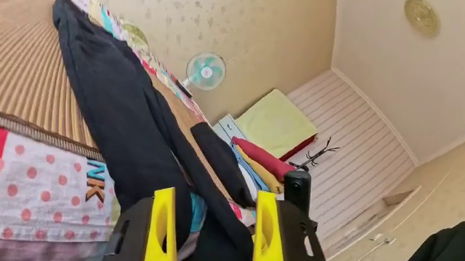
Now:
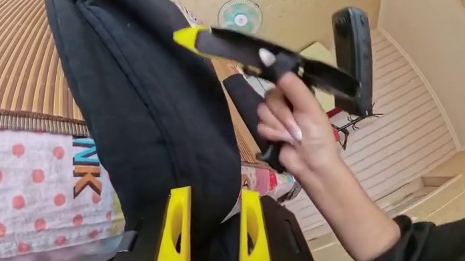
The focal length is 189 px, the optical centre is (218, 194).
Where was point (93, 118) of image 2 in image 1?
[101, 147]
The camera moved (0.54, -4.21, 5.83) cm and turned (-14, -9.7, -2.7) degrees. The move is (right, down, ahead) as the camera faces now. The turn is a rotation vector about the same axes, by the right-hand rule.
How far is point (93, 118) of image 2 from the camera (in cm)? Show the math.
In image 1: (101, 147)
Lens distortion: too large to triangulate
Estimated depth ≈ 12.3 cm
